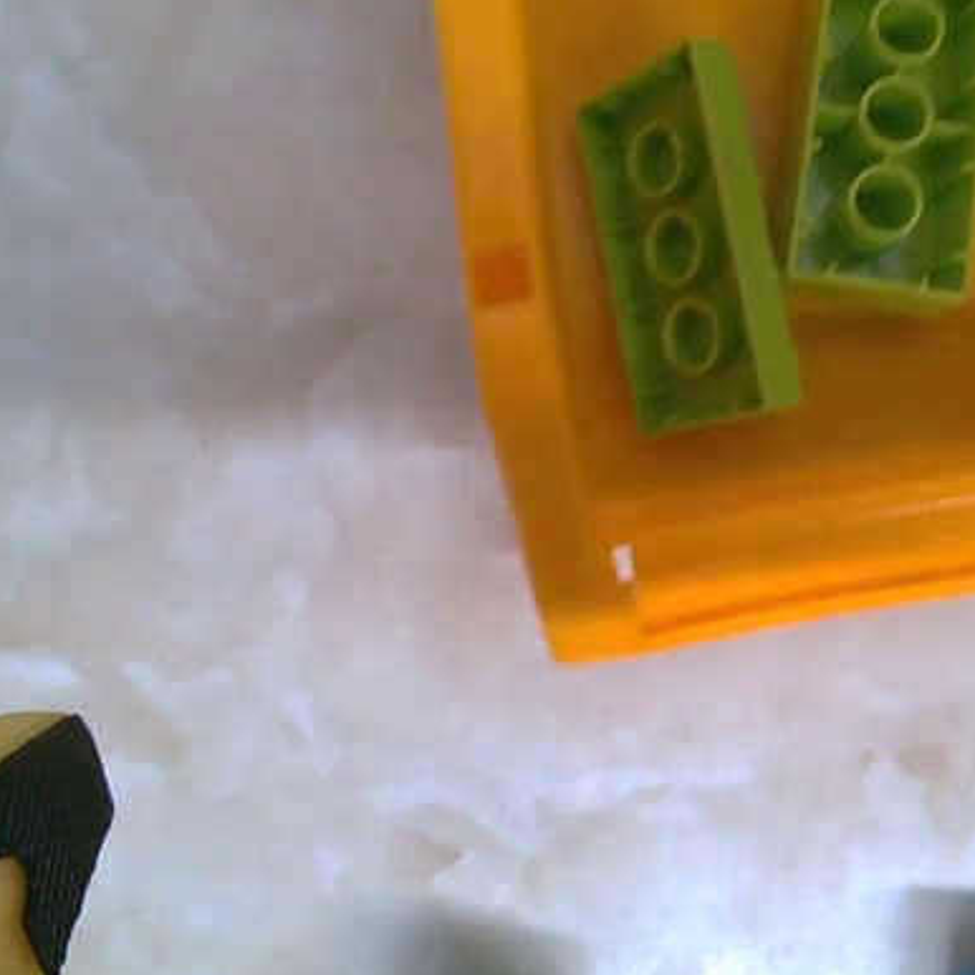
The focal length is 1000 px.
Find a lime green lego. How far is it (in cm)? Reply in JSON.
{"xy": [678, 198], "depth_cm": 17.6}
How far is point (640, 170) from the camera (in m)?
0.180
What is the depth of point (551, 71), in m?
0.195
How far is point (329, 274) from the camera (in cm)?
19.4
